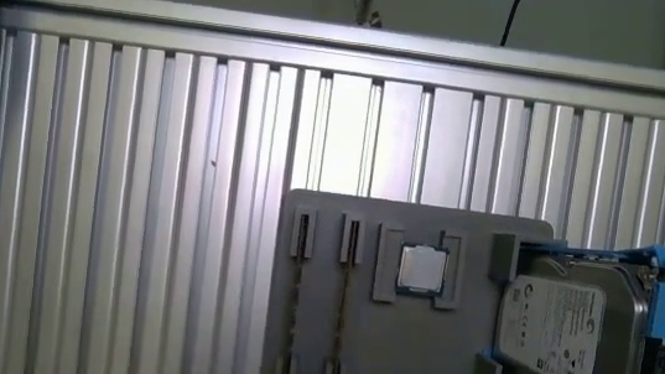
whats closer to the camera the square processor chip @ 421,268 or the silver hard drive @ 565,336 silver hard drive
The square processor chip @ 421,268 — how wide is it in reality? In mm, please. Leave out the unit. 34
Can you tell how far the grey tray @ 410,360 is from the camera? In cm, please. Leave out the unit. 37.4
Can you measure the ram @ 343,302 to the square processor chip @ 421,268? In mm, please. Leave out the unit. 63
